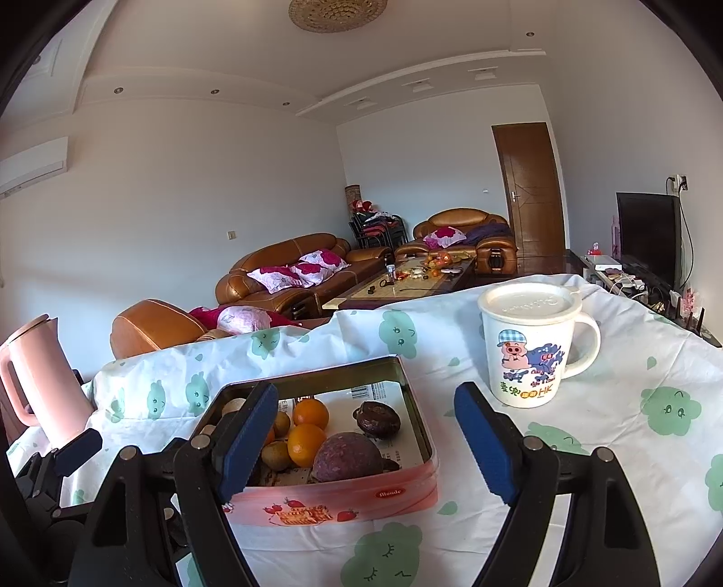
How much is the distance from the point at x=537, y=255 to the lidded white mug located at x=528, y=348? Just about 4.385 m.
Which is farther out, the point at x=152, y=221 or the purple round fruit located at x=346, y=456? The point at x=152, y=221, I'd say.
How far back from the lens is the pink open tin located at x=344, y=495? Maybe 0.139 m.
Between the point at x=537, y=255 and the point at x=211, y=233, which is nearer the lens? I'd say the point at x=211, y=233.
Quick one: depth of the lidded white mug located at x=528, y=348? The depth is 0.190 m.
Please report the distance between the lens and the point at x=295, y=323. I'd say 1.649 m.
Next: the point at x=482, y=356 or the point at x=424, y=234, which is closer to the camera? Closer: the point at x=482, y=356
